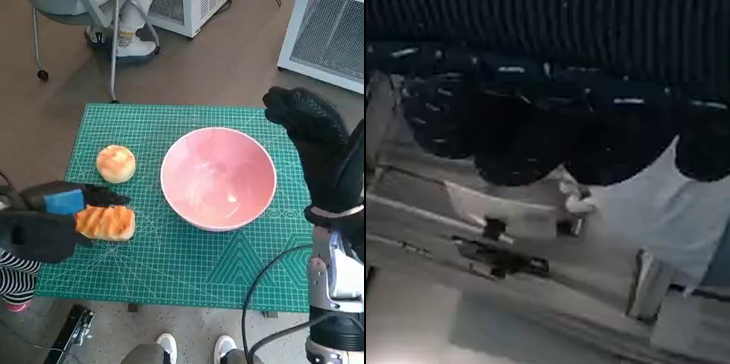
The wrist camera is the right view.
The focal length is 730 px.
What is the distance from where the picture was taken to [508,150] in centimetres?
12.7

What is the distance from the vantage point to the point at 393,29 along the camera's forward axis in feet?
0.283

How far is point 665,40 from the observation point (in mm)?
76

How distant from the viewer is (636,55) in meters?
0.078

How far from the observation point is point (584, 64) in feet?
0.265

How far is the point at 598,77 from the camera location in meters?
0.081

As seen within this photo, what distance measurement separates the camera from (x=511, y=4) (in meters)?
0.080

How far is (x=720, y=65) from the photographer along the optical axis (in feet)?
0.249
